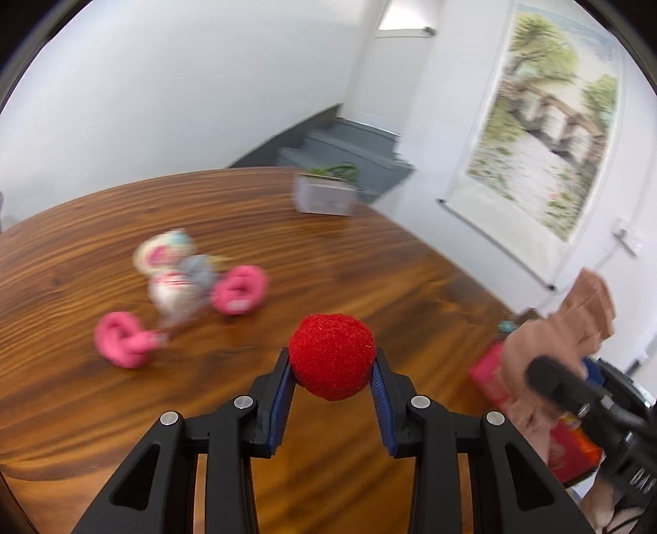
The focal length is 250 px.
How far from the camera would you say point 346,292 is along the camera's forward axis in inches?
12.61

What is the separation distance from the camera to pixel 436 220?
4.401 feet

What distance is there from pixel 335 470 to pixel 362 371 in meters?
0.112

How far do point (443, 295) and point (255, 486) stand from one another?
0.357 metres

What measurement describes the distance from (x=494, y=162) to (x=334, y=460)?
1.373m

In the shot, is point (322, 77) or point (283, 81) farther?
point (322, 77)

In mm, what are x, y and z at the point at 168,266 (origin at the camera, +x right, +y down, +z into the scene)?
(-176, -24, 229)

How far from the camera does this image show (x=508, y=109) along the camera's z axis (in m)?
0.789

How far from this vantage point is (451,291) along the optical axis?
391 millimetres

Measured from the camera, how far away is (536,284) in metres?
0.935

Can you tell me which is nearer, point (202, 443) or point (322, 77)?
point (202, 443)

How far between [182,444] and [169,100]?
71.53 inches

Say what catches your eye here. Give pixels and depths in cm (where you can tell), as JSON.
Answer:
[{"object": "wooden table", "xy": [370, 263], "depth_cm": 38.9}, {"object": "fuzzy red ball", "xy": [331, 355], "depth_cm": 10.3}, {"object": "wall scroll painting", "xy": [550, 111]}, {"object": "pale multicoloured ball", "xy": [164, 253], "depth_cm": 22.7}]

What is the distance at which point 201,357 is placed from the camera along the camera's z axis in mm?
198

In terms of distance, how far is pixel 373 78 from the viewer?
4.718 feet

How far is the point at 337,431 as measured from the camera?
0.181 meters

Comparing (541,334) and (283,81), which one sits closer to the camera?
(541,334)

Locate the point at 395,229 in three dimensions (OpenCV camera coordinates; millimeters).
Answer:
(136, -128, 526)
